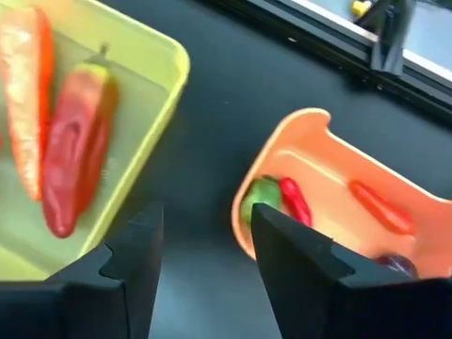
- Estimate the distance between the fingertips and the bin at (x=311, y=122).
1: 1.4 in 2: 2.6 in 3: 5.0 in
- 3
- Estimate the distance between the fingertips and the tray at (x=168, y=65).
1: 5.5 in 2: 9.1 in
- 1
